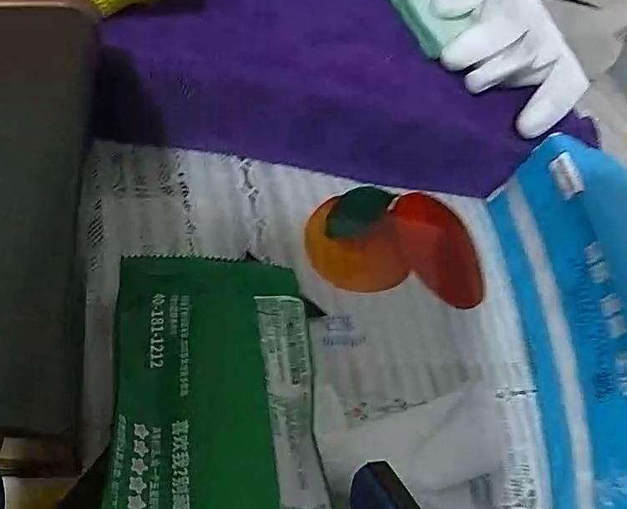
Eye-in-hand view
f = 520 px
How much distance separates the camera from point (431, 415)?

0.169 m

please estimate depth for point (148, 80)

0.155 m

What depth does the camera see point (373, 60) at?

0.260 m

